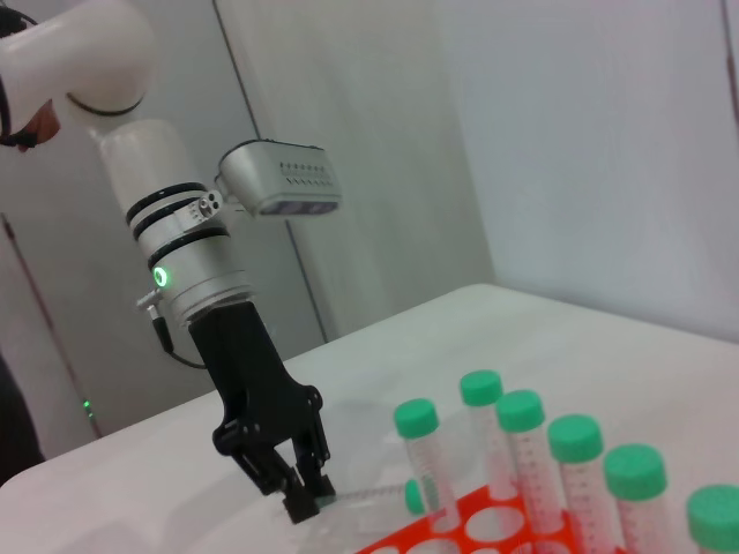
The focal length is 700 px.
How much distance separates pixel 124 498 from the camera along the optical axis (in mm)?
609

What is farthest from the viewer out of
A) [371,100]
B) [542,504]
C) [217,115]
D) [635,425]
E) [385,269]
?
[217,115]

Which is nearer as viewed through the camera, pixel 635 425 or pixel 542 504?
pixel 542 504

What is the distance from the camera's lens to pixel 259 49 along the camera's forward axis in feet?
5.294

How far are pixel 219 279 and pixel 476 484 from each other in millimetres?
227

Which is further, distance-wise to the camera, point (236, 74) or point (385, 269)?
point (236, 74)

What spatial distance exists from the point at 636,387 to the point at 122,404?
5.253 ft

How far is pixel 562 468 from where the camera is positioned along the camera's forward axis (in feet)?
0.878

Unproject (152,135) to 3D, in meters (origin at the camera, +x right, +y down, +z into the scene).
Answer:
(-0.152, -0.098, 0.476)

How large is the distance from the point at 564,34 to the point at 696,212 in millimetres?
197

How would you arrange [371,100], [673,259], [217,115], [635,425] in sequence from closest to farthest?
[635,425], [673,259], [371,100], [217,115]

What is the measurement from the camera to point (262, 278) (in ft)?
6.238

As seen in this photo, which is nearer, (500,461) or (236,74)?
(500,461)

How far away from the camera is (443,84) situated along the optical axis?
3.520ft

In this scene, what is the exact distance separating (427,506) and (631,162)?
1.353 ft

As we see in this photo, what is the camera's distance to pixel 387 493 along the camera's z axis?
0.509 metres

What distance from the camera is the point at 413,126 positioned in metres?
1.187

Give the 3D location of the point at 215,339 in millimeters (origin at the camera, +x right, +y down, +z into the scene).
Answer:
(-105, 39, 455)

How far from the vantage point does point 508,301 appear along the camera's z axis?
2.754 ft

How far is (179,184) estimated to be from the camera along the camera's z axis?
472 millimetres

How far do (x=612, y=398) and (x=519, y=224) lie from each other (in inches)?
11.23

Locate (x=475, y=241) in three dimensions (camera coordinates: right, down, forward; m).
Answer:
(0.161, -0.062, 1.149)

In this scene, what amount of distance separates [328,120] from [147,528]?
1.048 meters
